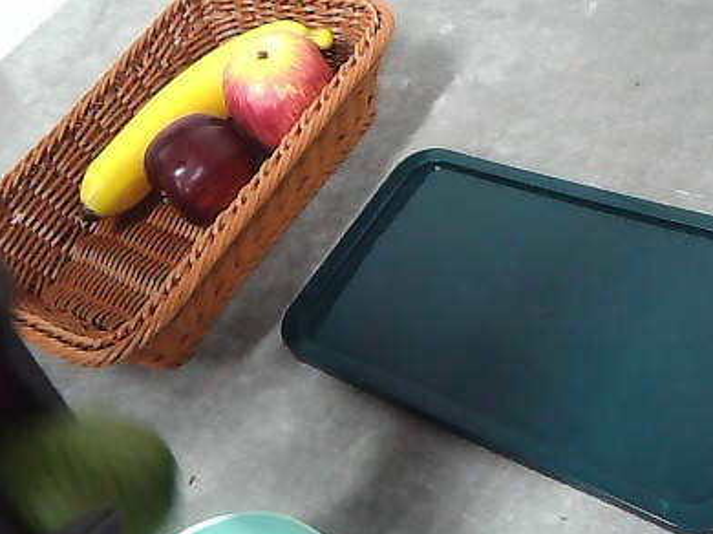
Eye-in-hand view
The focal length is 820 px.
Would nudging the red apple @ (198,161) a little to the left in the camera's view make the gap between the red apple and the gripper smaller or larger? larger
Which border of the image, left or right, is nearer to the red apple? left
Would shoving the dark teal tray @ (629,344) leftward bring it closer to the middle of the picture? yes
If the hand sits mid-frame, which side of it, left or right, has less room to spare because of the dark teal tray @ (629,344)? right
